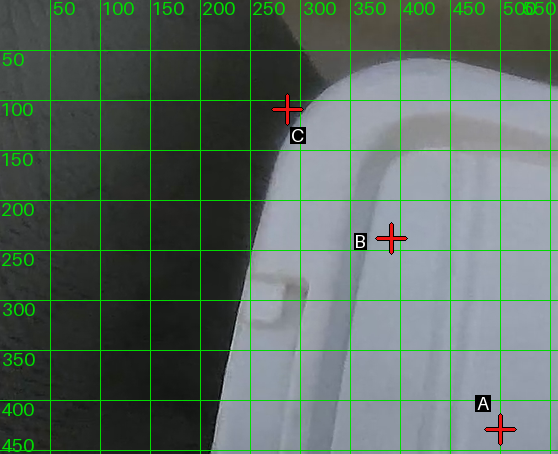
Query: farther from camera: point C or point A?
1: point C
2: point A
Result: 1
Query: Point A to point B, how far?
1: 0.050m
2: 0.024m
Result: 1
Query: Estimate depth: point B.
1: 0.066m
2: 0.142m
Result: 2
